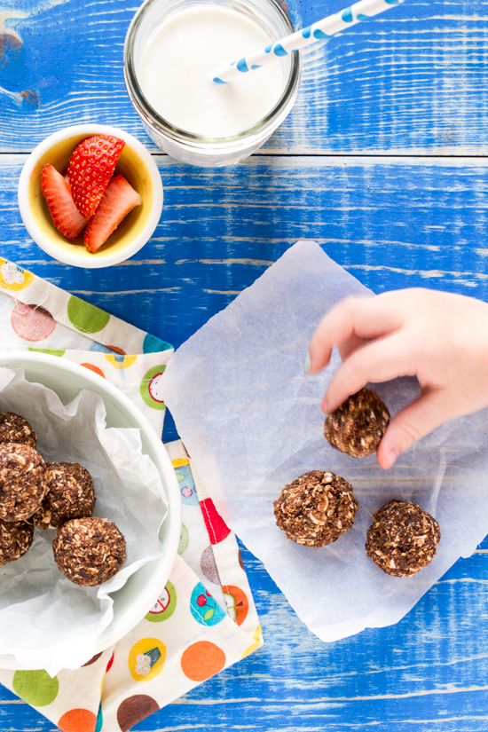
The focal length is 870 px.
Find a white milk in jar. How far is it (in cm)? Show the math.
Location: (196, 65)
Opposite edges: (148, 40), (274, 106)
Apparent span = √((274 - 148)² + (106 - 40)²) = 142 px
Real span ≈ 6.9 cm
Distance from the camera = focal length · real span / apparent span = 870 · 6.9 / 142 = 42.3 cm
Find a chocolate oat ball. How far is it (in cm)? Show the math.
Location: (316, 508)
Opposite edges: (276, 523), (351, 494)
Apparent span = √((351 - 276)² + (523 - 494)²) = 80 px
Real span ≈ 4.2 cm
Distance from the camera = focal length · real span / apparent span = 870 · 4.2 / 80 = 45.7 cm
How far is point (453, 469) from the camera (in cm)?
47.6
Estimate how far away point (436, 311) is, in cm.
45.1
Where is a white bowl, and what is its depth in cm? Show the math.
Location: (125, 231)
Opposite edges: (19, 183), (161, 213)
Apparent span = √((161 - 19)² + (213 - 183)²) = 145 px
Real span ≈ 7.2 cm
Distance from the camera = focal length · real span / apparent span = 870 · 7.2 / 145 = 43.2 cm
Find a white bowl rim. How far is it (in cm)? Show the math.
Location: (46, 240)
Opposite edges: (53, 132), (126, 258)
Apparent span = √((126 - 53)² + (258 - 132)²) = 146 px
Real span ≈ 7.2 cm
Distance from the camera = focal length · real span / apparent span = 870 · 7.2 / 146 = 42.9 cm
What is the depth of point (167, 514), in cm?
42.3
